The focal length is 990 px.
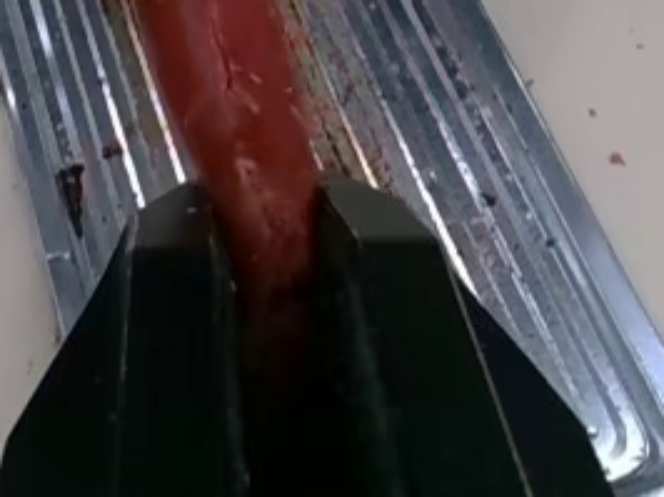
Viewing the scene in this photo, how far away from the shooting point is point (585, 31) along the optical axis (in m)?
0.301

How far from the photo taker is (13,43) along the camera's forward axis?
24.6cm

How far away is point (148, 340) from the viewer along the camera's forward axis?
0.224 ft

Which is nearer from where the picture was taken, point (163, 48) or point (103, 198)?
point (163, 48)

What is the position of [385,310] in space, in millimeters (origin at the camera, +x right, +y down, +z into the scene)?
(4, 4, 71)

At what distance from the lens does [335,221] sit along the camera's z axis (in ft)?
0.266

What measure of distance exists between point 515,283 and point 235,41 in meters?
0.177

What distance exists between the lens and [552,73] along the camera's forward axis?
29.4 cm

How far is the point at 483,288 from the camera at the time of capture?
0.839ft

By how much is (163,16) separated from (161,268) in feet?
0.104

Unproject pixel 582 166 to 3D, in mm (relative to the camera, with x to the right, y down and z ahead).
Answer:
(69, -24, 283)

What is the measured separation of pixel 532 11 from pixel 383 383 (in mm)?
255

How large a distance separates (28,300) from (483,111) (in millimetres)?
131

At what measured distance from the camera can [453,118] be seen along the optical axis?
272 mm

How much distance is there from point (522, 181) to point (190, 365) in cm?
21.1

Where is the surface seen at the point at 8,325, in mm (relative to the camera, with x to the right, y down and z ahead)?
(-78, 19, 233)

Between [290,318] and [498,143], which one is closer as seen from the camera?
[290,318]

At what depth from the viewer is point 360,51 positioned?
27.5 centimetres

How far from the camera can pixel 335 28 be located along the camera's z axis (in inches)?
10.90

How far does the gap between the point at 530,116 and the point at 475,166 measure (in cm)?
2.2
